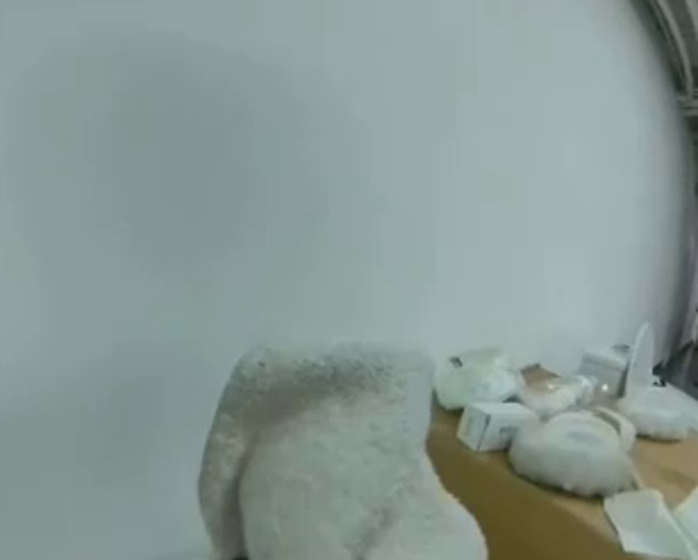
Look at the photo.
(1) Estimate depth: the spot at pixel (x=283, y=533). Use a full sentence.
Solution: The picture puts the spot at pixel (x=283, y=533) at a depth of 7.8 cm.
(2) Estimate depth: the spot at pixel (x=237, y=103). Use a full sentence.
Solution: The picture puts the spot at pixel (x=237, y=103) at a depth of 41.7 cm.
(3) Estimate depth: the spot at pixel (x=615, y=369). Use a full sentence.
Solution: The picture puts the spot at pixel (x=615, y=369) at a depth of 80.7 cm.
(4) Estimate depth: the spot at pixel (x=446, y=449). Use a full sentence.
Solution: The picture puts the spot at pixel (x=446, y=449) at a depth of 44.8 cm.
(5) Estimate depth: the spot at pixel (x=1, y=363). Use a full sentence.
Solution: The picture puts the spot at pixel (x=1, y=363) at a depth of 26.3 cm.
